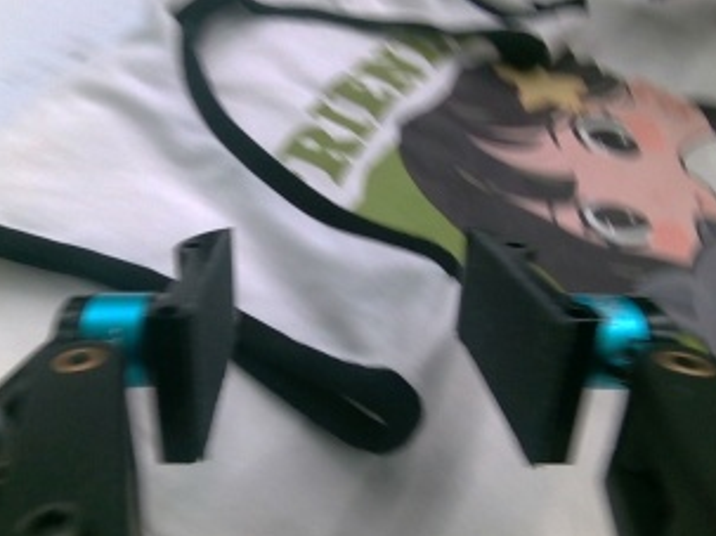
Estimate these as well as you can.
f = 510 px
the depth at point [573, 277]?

About 0.165 m

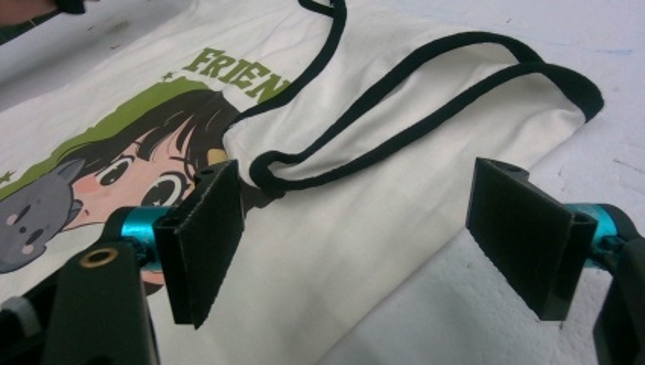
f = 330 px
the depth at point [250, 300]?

About 0.118 m

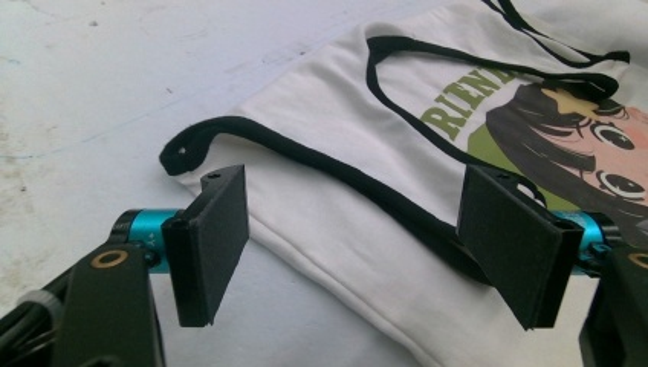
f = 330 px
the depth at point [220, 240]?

About 0.080 m

